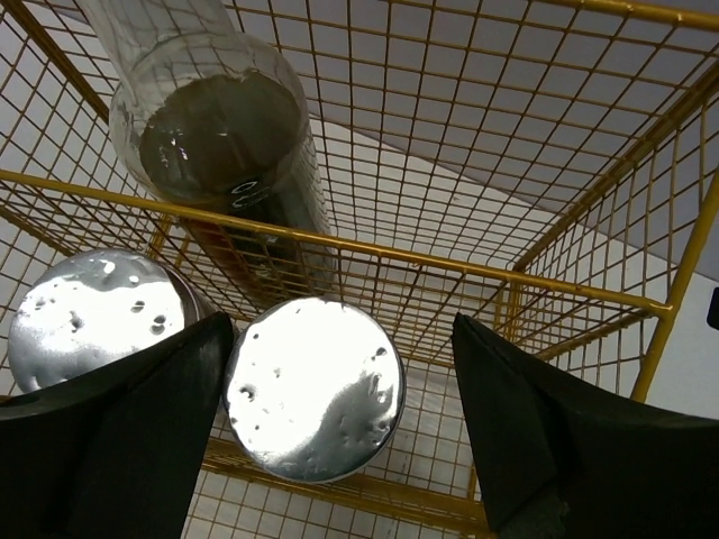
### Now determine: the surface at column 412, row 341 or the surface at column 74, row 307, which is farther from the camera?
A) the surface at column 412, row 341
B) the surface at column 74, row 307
A)

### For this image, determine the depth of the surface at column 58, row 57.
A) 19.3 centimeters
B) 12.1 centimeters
A)

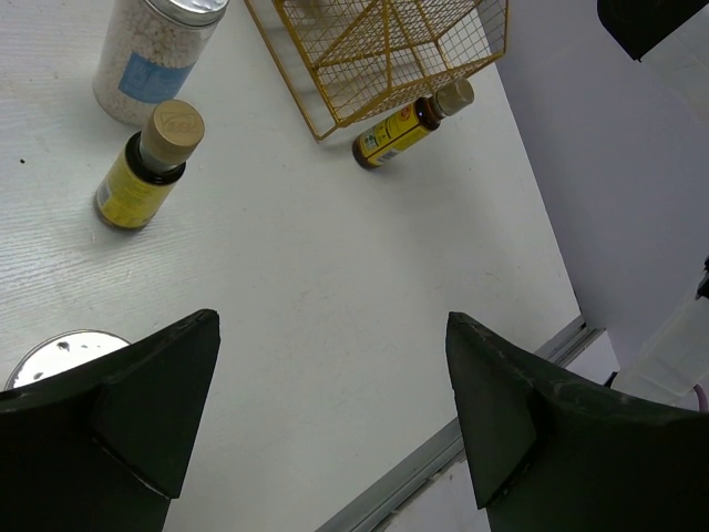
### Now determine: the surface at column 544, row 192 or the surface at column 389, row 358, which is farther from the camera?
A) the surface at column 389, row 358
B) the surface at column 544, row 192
B)

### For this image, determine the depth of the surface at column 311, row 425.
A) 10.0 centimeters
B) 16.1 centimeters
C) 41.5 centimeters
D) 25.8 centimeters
C)

